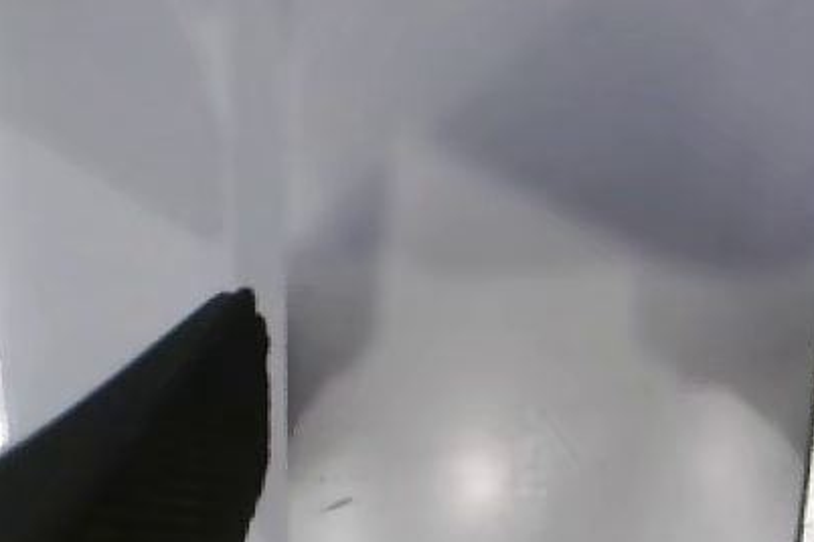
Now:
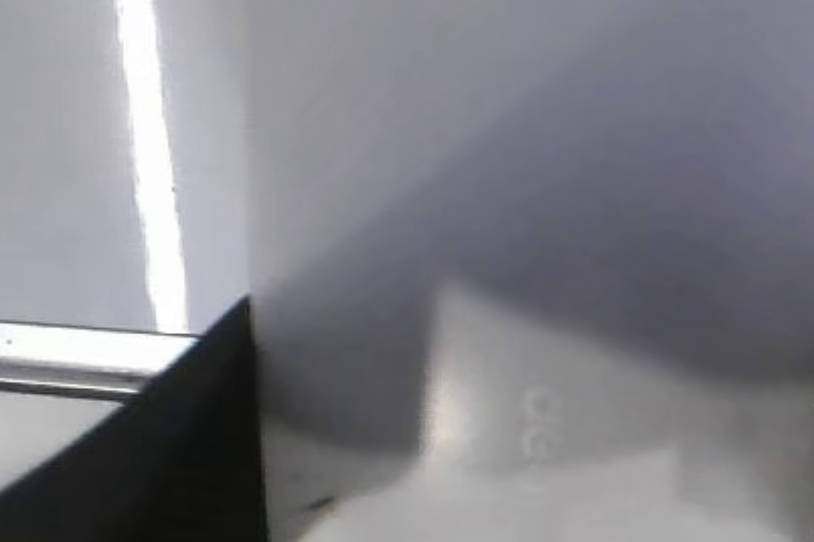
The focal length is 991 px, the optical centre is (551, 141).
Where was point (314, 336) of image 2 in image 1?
moved
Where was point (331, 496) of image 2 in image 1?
moved
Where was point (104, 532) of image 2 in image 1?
on the gripper
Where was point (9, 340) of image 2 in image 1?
out of view
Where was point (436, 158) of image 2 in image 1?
out of view
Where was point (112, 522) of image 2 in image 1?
on the gripper
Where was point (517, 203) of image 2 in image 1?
out of view
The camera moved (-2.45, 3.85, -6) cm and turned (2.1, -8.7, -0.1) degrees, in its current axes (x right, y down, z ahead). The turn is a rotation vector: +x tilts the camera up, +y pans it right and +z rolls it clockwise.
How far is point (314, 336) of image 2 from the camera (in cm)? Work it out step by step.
Match in image 1: it moved, so can't triangulate
Depth ≈ 10.2 cm
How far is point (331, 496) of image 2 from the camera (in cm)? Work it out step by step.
Match in image 1: it moved, so can't triangulate
Depth ≈ 10.7 cm
